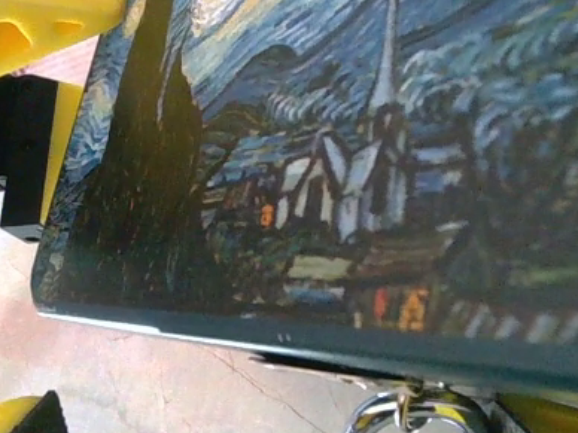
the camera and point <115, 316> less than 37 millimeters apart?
No.
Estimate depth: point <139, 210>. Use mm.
94 millimeters, roughly.
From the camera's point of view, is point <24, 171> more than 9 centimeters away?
Yes.
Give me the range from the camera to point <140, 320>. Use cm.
That's 8.5 centimeters.
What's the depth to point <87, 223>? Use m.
The camera is 0.110 meters from point <87, 223>.
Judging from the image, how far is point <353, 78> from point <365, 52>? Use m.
Around 0.003 meters.
